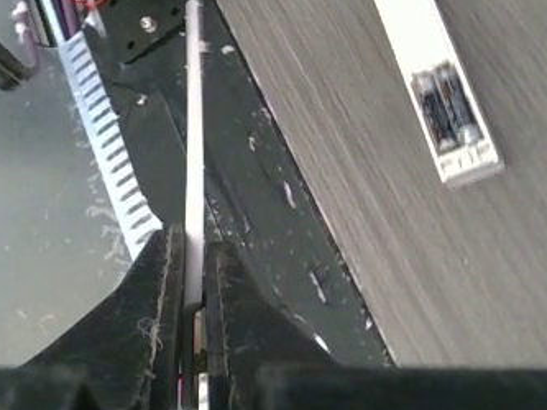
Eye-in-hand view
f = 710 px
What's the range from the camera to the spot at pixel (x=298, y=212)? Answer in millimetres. Approx. 422 millimetres
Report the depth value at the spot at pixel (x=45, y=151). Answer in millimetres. Approx. 517 millimetres
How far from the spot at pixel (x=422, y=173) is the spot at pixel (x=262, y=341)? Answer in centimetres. Approx. 31.7 centimetres
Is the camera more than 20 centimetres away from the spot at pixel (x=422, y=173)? Yes
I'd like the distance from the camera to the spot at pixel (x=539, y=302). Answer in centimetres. Approx. 35.9 centimetres
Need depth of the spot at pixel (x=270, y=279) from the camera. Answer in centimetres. Approx. 42.3 centimetres
